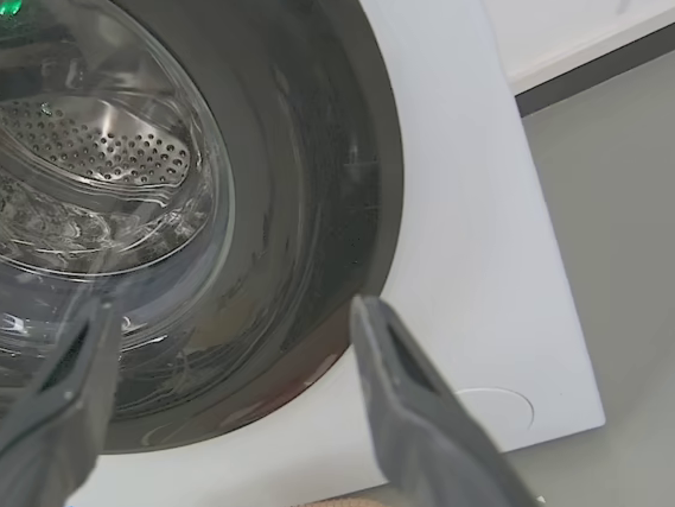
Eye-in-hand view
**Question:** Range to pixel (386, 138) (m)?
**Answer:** 0.328 m

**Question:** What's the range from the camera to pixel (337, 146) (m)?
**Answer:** 0.334 m

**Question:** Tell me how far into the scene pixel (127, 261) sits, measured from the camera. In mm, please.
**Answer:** 475 mm

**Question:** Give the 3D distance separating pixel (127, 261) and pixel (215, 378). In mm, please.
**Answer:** 125 mm

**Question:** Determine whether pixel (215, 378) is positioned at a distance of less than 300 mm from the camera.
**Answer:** no

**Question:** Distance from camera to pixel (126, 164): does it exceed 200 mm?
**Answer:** yes

